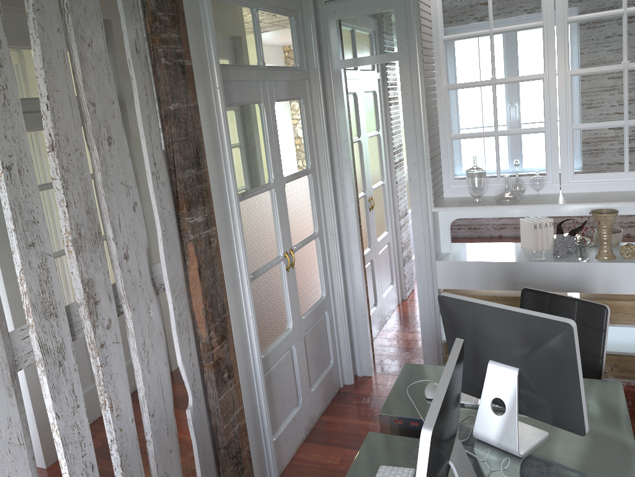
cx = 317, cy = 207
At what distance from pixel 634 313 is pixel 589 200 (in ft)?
2.28

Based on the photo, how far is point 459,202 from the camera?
3.53 metres

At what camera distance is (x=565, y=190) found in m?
3.45

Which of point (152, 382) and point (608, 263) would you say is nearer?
point (152, 382)

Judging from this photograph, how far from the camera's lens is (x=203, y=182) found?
7.62 feet

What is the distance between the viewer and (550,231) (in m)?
3.49

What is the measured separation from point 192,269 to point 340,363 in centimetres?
182

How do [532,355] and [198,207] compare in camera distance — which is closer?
[532,355]

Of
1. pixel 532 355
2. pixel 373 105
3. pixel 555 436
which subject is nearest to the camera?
pixel 532 355

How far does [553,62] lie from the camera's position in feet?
10.9

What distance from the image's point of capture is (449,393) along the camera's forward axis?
4.48ft

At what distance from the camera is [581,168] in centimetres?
341

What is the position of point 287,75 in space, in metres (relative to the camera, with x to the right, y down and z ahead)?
(-0.17, -0.76, 3.15)

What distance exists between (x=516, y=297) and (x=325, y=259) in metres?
1.22

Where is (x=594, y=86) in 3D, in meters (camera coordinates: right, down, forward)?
(1.66, -0.73, 3.29)

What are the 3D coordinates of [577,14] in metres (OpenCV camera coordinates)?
(1.54, -1.14, 3.25)

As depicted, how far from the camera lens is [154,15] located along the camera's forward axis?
208 cm

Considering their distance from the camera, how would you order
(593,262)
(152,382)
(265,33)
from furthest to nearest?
(593,262)
(265,33)
(152,382)

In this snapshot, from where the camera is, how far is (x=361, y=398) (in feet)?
11.9

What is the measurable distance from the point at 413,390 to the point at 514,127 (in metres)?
1.98

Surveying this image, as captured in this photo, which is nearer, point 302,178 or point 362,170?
point 302,178

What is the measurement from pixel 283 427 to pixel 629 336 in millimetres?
2187

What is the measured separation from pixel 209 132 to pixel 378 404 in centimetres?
215
